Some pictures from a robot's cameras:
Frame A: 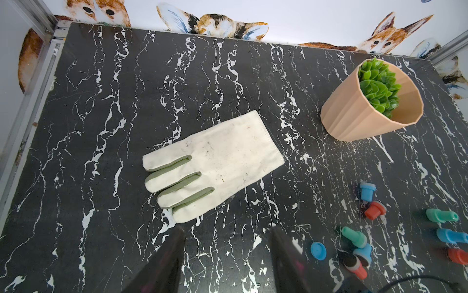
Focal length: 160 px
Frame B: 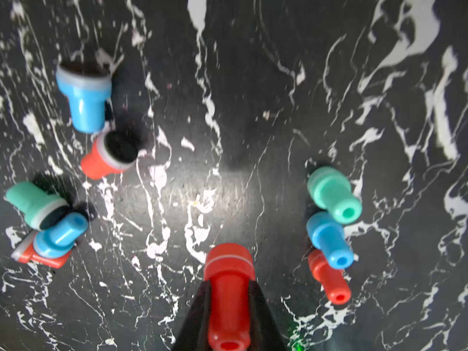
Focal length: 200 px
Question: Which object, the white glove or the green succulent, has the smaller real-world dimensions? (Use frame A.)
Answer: The green succulent

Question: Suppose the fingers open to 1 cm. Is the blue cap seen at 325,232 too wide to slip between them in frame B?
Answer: Yes

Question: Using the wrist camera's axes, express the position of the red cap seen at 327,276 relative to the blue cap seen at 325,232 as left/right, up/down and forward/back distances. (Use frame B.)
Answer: Right: 0.8 cm, then down: 3.8 cm, then forward: 1.3 cm

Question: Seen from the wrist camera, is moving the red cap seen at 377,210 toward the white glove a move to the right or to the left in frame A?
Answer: Left

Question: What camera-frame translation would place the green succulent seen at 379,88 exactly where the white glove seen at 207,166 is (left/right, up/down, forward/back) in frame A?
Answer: Left: 31.2 cm, then down: 13.4 cm, then forward: 1.7 cm

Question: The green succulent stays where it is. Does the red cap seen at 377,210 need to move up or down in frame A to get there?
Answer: Up

